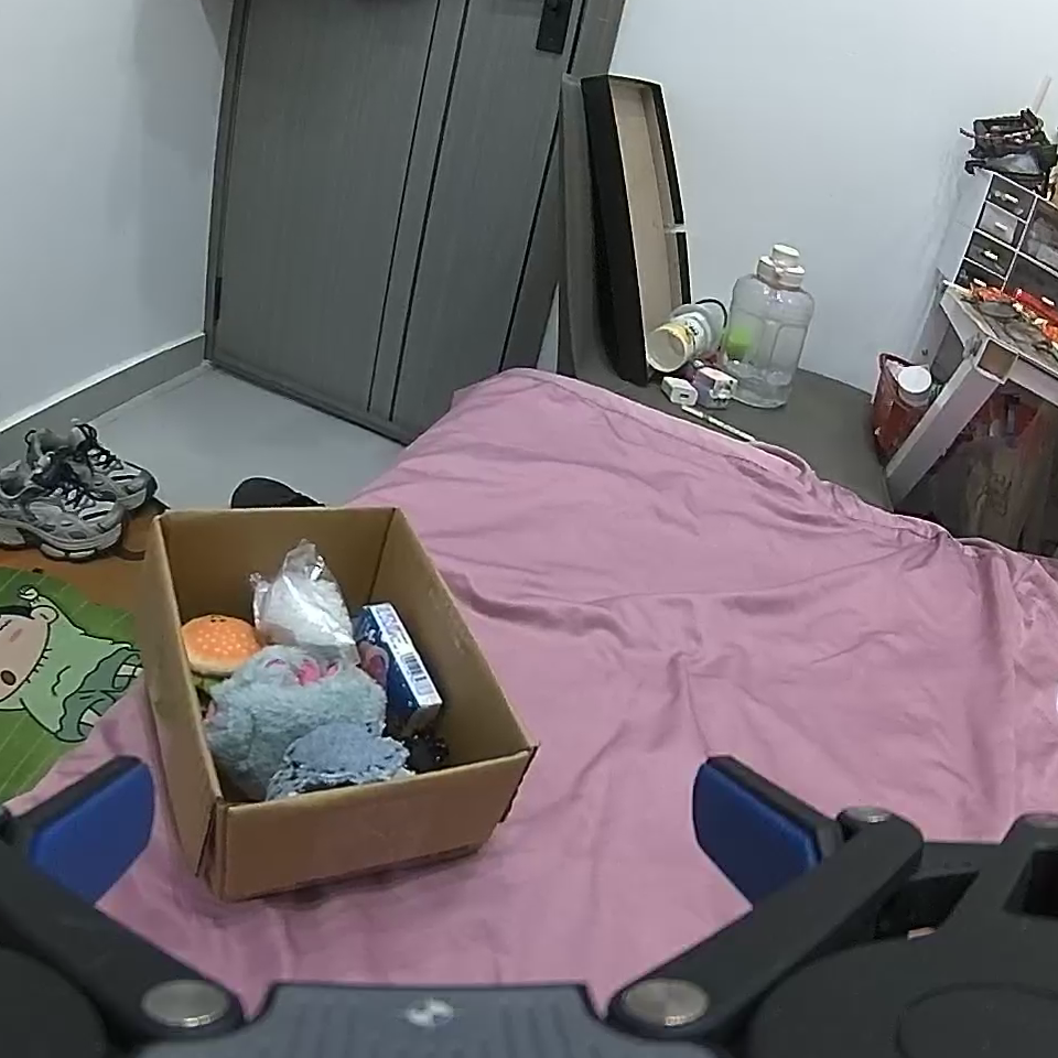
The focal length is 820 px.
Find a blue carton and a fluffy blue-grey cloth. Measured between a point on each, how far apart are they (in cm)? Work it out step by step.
Blue carton: pixel (389, 657), depth ≈ 47.7 cm
Fluffy blue-grey cloth: pixel (334, 756), depth ≈ 37.9 cm
Offset across the image ≈ 4.3 cm
Depth offset = 47.7 - 37.9 = 9.8 cm
Total distance = sqrt(offset across the image^2 + depth offset^2) = sqrt(4.3^2 + 9.8^2) = 10.7 cm
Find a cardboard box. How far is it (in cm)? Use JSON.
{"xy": [200, 557], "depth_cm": 48.3}
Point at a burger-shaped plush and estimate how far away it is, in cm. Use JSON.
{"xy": [217, 641], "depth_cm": 46.8}
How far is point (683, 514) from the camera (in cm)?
73.6
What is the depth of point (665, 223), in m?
1.22
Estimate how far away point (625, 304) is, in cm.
102.2
